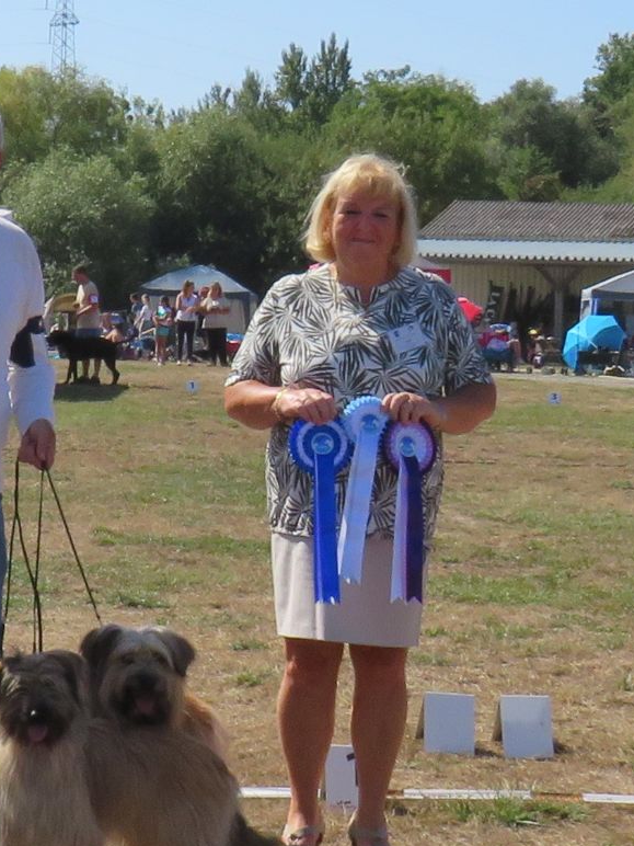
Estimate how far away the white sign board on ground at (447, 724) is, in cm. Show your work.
Edges: (447, 693), (447, 754)
Actual size ≈ 22.2 cm
Size in the image = 754 − 693 = 61 px
Focal length ≈ 1630 px
Distance from the camera = focal length × actual size / size in the image = 1630 × 22.2 / 61 = 593.2 cm
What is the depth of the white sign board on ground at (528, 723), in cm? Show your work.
Edges: (524, 695), (524, 759)
Actual size ≈ 23.4 cm
Size in the image = 759 − 695 = 64 px
Distance from the camera = focal length × actual size / size in the image = 1630 × 23.4 / 64 = 596.0 cm
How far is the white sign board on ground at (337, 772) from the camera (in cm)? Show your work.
Edges: (340, 744), (339, 808)
Actual size ≈ 20.1 cm
Size in the image = √((340 − 339)² + (808 − 744)²) = 64 px
Distance from the camera = focal length × actual size / size in the image = 1630 × 20.1 / 64 = 511.9 cm
